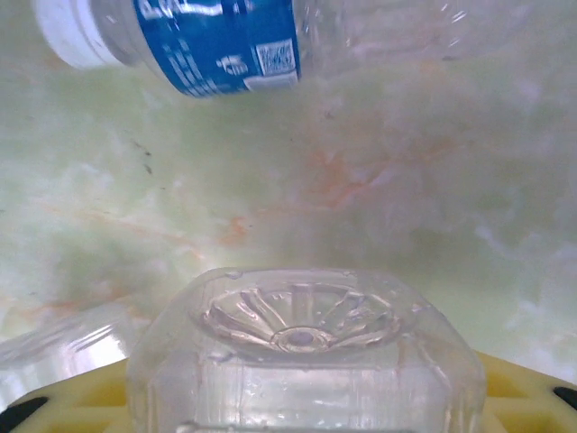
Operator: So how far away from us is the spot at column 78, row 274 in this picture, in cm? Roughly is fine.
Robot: ~17 cm
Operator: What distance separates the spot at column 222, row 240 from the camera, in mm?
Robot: ~159 mm
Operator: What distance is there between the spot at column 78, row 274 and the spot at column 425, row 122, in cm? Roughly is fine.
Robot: ~17 cm
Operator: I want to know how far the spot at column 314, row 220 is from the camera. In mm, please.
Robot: ~155 mm
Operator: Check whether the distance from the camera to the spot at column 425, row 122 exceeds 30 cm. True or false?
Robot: False
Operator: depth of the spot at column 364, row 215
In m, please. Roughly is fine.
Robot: ~0.15 m
